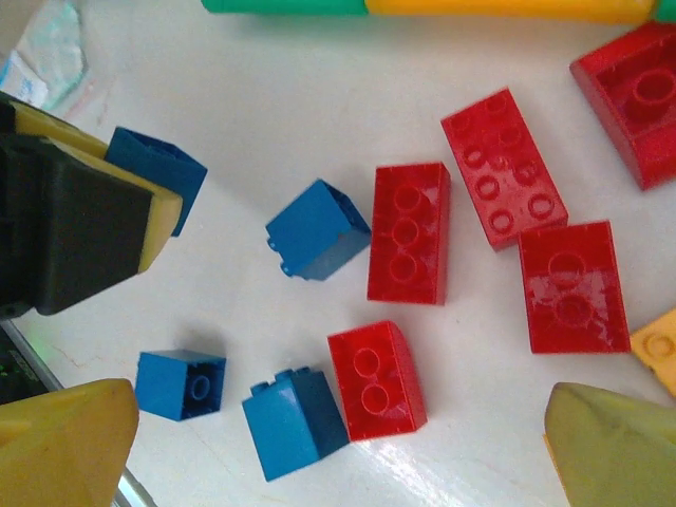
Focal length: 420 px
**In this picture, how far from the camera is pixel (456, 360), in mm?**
About 190 mm

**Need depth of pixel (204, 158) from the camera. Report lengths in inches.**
About 11.3 in

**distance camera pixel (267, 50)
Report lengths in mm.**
About 275 mm

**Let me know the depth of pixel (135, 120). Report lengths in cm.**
About 32.8 cm

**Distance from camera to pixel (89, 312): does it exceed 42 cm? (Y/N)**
N

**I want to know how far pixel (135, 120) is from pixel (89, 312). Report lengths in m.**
About 0.154 m

